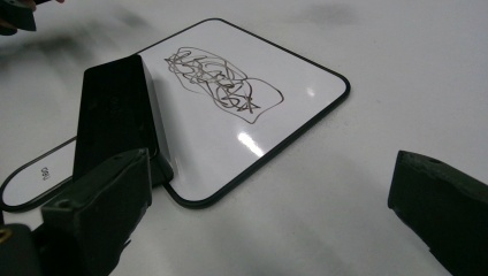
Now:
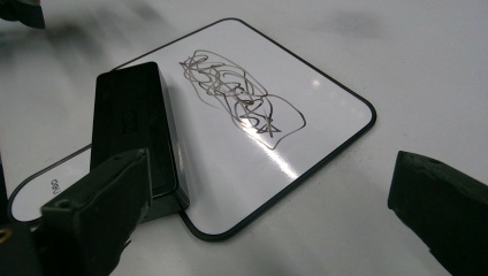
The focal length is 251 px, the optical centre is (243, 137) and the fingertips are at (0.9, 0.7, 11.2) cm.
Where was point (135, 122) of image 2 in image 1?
[118, 104]
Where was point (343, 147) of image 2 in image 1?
[320, 116]
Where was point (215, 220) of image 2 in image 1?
[198, 188]
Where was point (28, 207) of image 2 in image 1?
[18, 193]
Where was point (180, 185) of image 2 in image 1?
[164, 160]
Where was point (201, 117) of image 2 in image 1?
[185, 102]
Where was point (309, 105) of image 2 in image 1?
[286, 83]
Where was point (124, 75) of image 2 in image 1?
[110, 67]
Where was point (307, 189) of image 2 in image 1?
[287, 155]
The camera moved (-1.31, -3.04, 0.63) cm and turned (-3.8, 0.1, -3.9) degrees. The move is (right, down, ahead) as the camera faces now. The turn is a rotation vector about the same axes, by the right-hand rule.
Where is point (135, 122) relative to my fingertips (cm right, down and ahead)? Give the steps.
Match in image 1: (118, 104)
Lens distortion: small
Corrected for the turn = (118, 104) rotated by (3.8, -0.1, 3.9) degrees = (119, 78)
Parallax in y = 78 - 122 = -44 px
Pixels from centre = 78 - 137 = -59 px
Depth = (focal length × move down - pixels from centre × move ahead) / parallax = (251 × (-3.04) - (-59) × 0.63) / (-44) = (-763.04 - (-37.17)) / (-44) = -725.87 / (-44) = 16.5 cm
Right of the camera = (x - centre x) × depth / focal length = (135 - 243) × 16.5 / 251 = -7.1 cm
Down from the camera = (y - centre y) × depth / focal length = (122 - 137) × 16.5 / 251 = -1.0 cm
From the fingertips = (right, down, depth) - fingertips = (-7.1, -1.0, 16.5) - (0.9, 0.7, 11.2) = (-8.0, -1.7, 5.3) cm
If I closed now, would that point be between the fingertips? no
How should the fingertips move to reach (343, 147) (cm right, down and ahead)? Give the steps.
Match in image 1: (320, 116)
Lens distortion: small
Corrected for the turn = (320, 116) rotated by (3.8, -0.1, 3.9) degrees = (322, 104)
Parallax in y = 104 - 147 = -43 px
Pixels from centre = 104 - 137 = -33 px
Depth = (focal length × move down - pixels from centre × move ahead) / parallax = (251 × (-3.04) - (-33) × 0.63) / (-43) = (-763.04 - (-20.79)) / (-43) = -742.25 / (-43) = 17.3 cm
Right of the camera = (x - centre x) × depth / focal length = (343 - 243) × 17.3 / 251 = 6.9 cm
Down from the camera = (y - centre y) × depth / focal length = (147 - 137) × 17.3 / 251 = 0.7 cm
From the fingertips = (right, down, depth) - fingertips = (6.9, 0.7, 17.3) - (0.9, 0.7, 11.2) = (6.0, 0.0, 6.1) cm
If I closed now, would that point be between the fingertips? no
